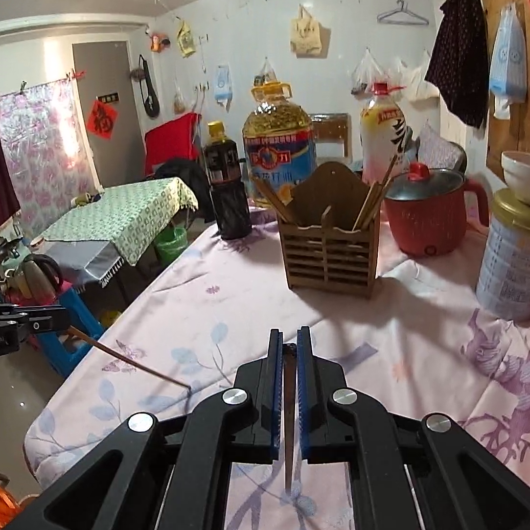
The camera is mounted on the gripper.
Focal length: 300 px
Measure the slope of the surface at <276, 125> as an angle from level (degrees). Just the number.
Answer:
60
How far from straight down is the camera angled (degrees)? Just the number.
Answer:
58
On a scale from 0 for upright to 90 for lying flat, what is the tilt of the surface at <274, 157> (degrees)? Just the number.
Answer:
2
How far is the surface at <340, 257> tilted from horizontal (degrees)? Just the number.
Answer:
90
